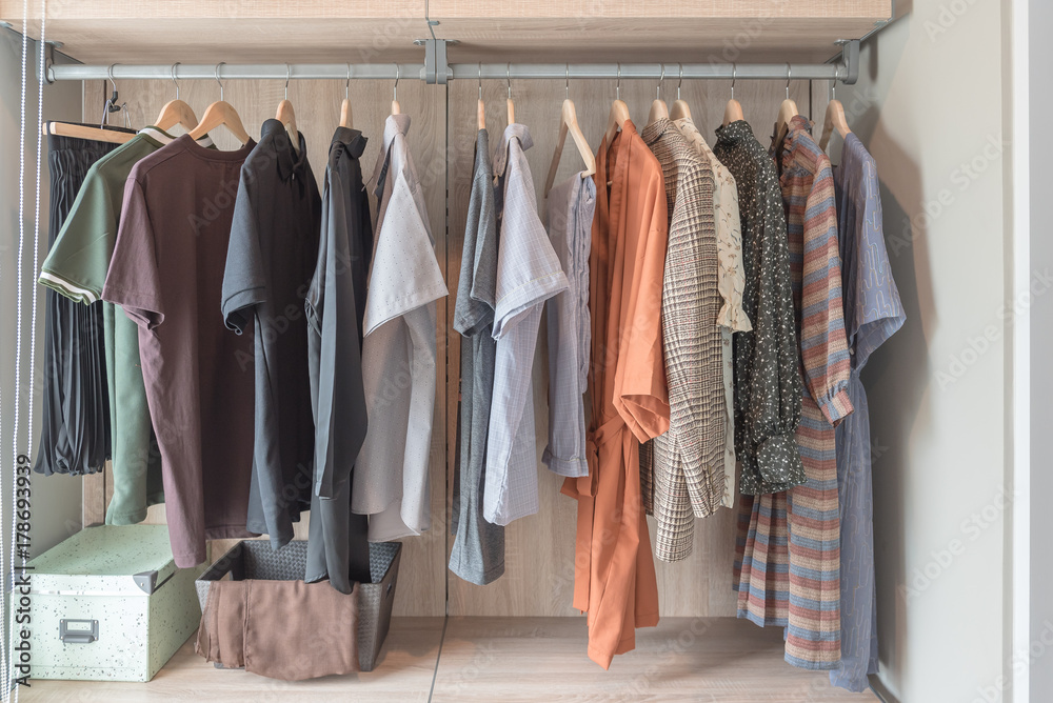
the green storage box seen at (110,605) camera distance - 1485 mm
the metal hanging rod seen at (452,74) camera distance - 1503 mm
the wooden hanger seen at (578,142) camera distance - 1381 mm
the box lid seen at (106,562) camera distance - 1561 mm
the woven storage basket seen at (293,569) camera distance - 1723 mm
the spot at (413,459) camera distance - 1402 mm
